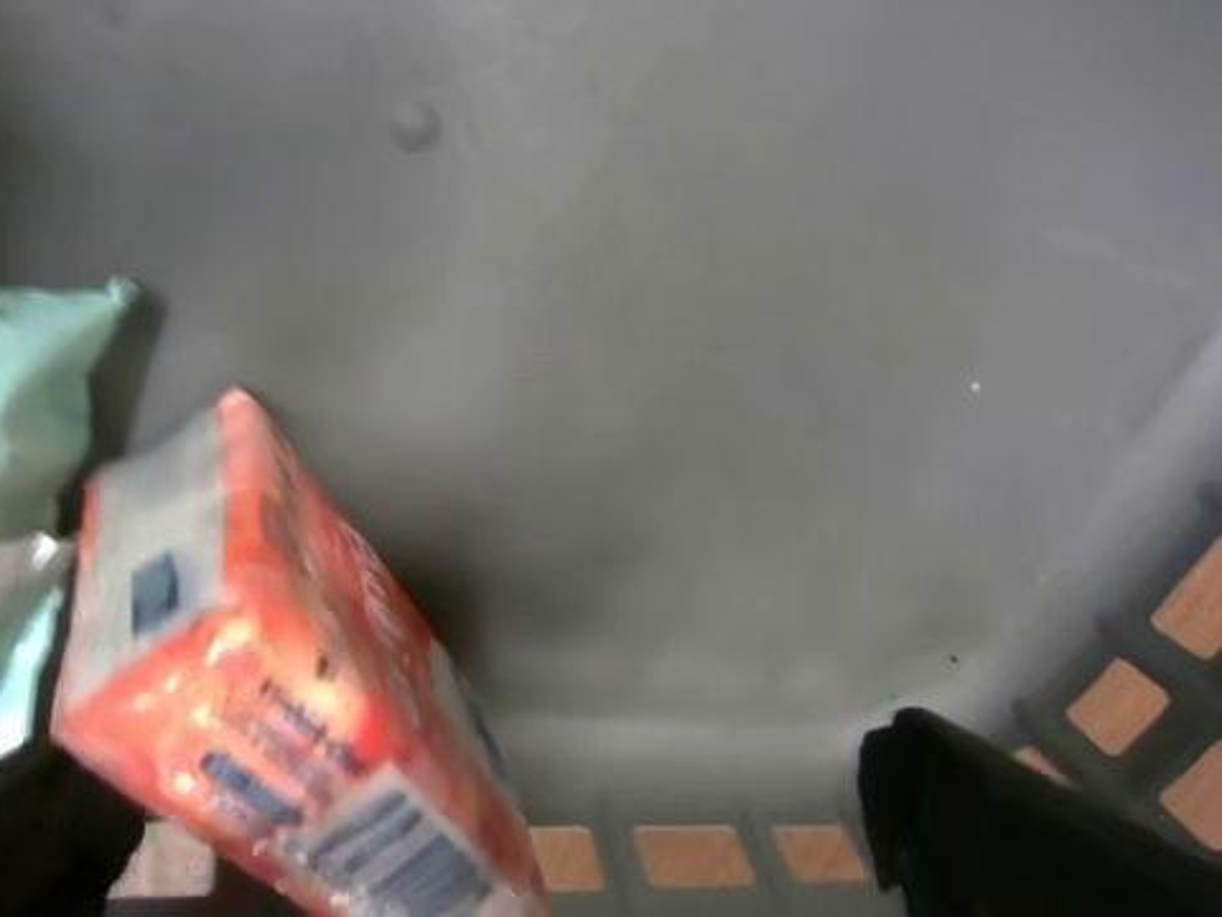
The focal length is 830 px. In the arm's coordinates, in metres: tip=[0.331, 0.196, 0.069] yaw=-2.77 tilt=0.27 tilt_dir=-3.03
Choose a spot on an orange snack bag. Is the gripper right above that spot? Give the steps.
Orange snack bag: pixel (271, 711)
Going straight down, the gripper lands at: (429, 512)
Gap right in the picture ≈ -0.024 m
Gap up in the picture ≈ 0.013 m, after correcting for the viewing angle (in raw pixels, the point is below the landing spot)
Picture right, in the arm's axes = (cos(yaw), sin(yaw)) = (cos(-2.77), sin(-2.77)) = (-0.932, -0.363)
Picture up, in the arm's axes = (-sin(yaw), cos(yaw)) = (0.363, -0.932)
Move = gap right · picture right + gap up · picture up = -0.024 · (-0.932, -0.363) + 0.013 · (0.363, -0.932) = (0.027, -0.003) m
Target = tip + move = (0.331, 0.196) + (0.027, -0.003) = (0.358, 0.193) m
Distance to move = √(0.027² + (-0.003)²) = 0.027 m
Lined up (within 0.02 m)? 0.027 ≥ 0.02, so no
